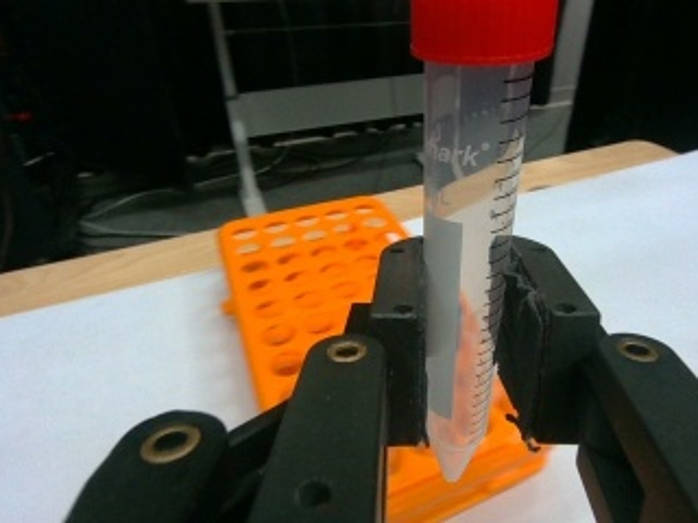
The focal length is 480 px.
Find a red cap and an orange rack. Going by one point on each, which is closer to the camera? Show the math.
Red cap: at (467, 31), depth ≈ 6.1 cm
Orange rack: at (302, 253), depth ≈ 31.7 cm
Comparison: 6.1 < 31.7
Closer to the camera: red cap
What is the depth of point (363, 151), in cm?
214.1
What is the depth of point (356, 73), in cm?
195.5
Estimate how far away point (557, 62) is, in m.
2.56
